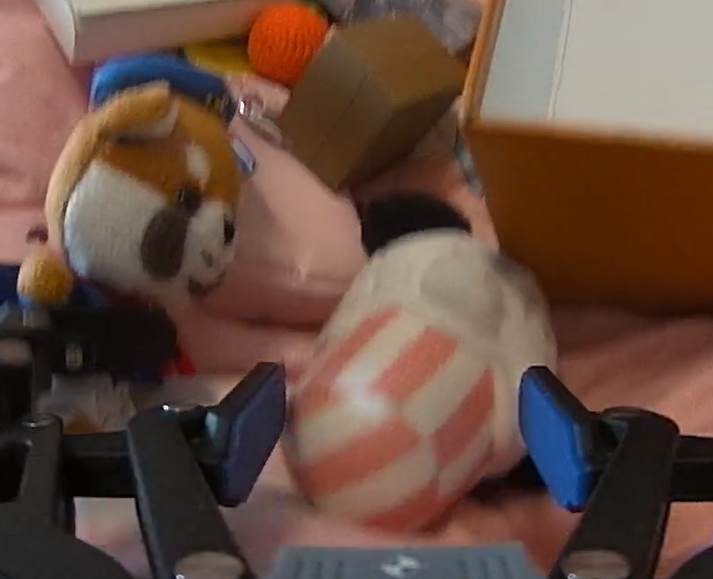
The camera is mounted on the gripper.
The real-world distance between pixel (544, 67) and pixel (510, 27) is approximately 8.1 centimeters.
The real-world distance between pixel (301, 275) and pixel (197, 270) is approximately 7.5 centimeters.
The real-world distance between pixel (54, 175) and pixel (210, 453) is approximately 11.4 centimeters.
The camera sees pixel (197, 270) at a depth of 18.8 centimeters.
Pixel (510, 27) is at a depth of 18.5 centimeters.
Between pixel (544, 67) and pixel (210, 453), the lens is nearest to pixel (210, 453).
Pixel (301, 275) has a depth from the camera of 25.8 centimeters.
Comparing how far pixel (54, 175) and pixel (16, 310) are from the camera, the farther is pixel (54, 175).
